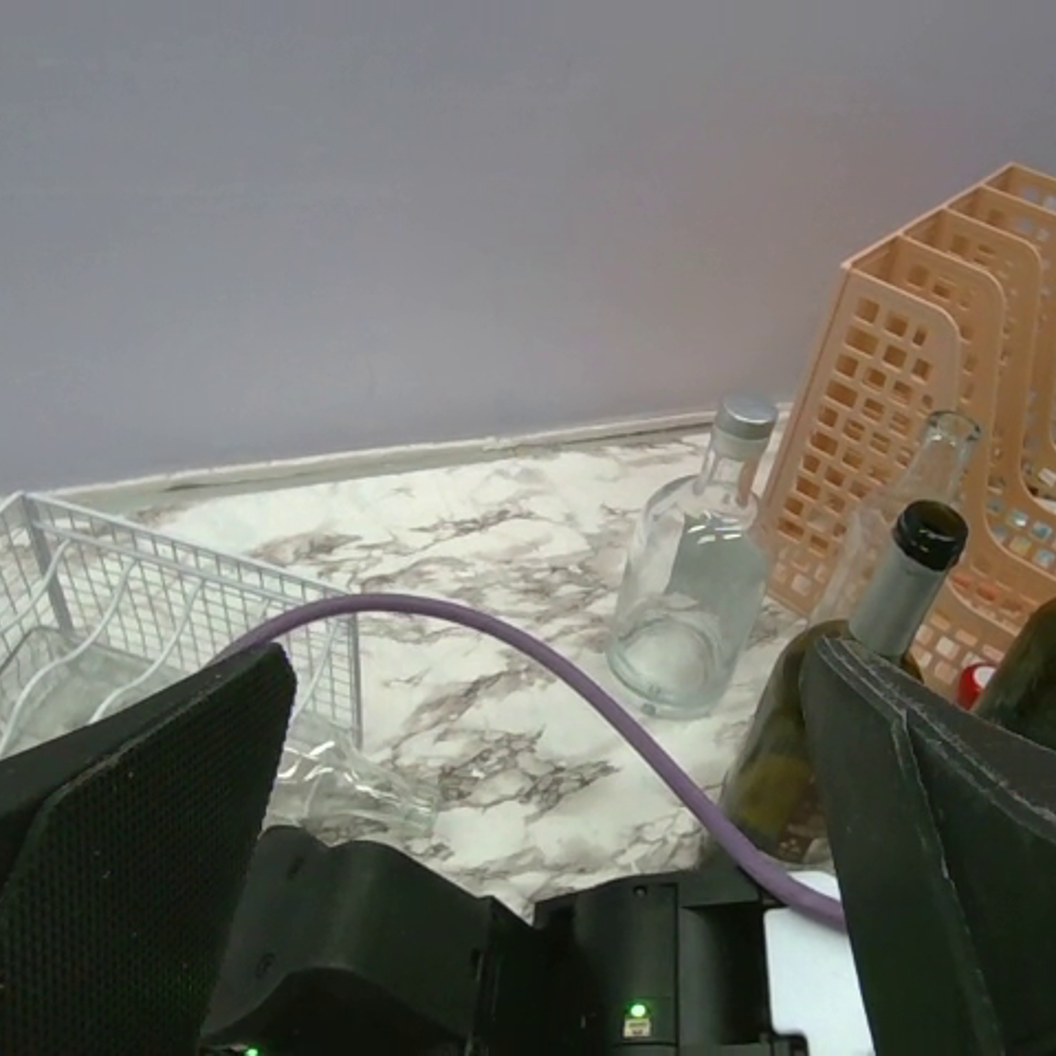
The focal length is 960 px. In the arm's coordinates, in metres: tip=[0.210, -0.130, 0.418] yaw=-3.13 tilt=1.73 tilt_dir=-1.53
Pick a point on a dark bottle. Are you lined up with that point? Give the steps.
Dark bottle: pixel (766, 801)
Where the gripper would land, going straight down: below the image
Offset right in the image ≈ 0.144 m
Offset up in the image ≈ 0.178 m
Image right, in the arm's axes = (cos(yaw), sin(yaw)) = (cos(-3.13), sin(-3.13)) = (-1.000, -0.012)
Image up, in the arm's axes = (-sin(yaw), cos(yaw)) = (0.012, -1.000)
Move = offset right · image right + offset up · image up = 0.144 · (-1.000, -0.012) + 0.178 · (0.012, -1.000) = (-0.142, -0.180) m
Target = tip + move = (0.210, -0.130) + (-0.142, -0.180) = (0.068, -0.310) m
Distance to move = √((-0.142)² + (-0.180)²) = 0.229 m
Lined up (within 0.02 m)? 0.229 ≥ 0.02, so no
